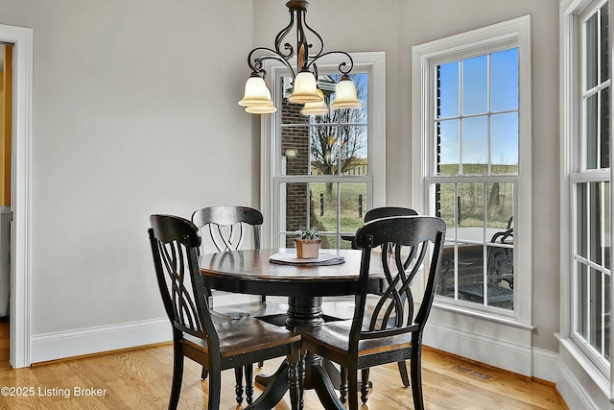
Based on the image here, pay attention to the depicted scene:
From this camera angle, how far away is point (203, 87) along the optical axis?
4219 mm

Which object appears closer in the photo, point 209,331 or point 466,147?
point 209,331

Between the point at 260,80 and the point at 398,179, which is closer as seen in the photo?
the point at 260,80

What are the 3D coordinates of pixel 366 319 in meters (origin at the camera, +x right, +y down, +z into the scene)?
(0.31, 0.60, 2.77)

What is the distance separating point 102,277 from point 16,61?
1.55 metres

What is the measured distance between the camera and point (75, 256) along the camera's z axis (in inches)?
144

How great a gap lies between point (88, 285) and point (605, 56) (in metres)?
3.46

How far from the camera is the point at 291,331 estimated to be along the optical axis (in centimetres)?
253

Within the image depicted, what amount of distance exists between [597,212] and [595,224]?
6 cm

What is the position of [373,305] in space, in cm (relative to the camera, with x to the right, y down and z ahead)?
(50, 76, 397)

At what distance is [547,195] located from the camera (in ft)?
10.4

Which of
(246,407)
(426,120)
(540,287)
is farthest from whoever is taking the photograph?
(426,120)

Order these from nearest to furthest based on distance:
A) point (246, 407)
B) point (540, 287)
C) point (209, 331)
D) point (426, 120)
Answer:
1. point (209, 331)
2. point (246, 407)
3. point (540, 287)
4. point (426, 120)

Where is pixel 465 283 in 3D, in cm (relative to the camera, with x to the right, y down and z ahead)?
(110, 54, 365)

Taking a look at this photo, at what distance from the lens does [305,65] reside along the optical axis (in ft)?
9.00

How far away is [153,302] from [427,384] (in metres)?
2.10

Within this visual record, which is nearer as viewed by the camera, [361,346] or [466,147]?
[361,346]

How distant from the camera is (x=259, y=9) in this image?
4.41 m

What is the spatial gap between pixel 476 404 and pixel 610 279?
0.99 m

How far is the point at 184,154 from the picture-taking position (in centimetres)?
413

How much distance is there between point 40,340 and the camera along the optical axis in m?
3.53

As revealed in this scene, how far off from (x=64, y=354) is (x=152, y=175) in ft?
4.56

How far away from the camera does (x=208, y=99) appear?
424cm
